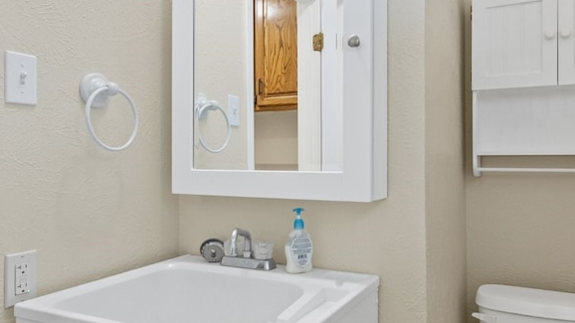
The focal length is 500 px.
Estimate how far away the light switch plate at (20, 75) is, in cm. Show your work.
Endpoints: (20, 52), (20, 105)
Real size ≈ 12.0 cm
Size in the image = 105 - 52 = 53 px
Depth = focal length · real size / size in the image = 500 · 12.0 / 53 = 113.2 cm
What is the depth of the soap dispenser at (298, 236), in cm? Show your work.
Endpoints: (298, 207), (298, 274)
Real size ≈ 17.9 cm
Size in the image = 274 - 207 = 67 px
Depth = focal length · real size / size in the image = 500 · 17.9 / 67 = 133.6 cm
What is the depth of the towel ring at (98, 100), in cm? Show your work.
Endpoints: (97, 73), (115, 152)
Real size ≈ 21.0 cm
Size in the image = √((115 - 97)² + (152 - 73)²) = 81 px
Depth = focal length · real size / size in the image = 500 · 21.0 / 81 = 129.6 cm
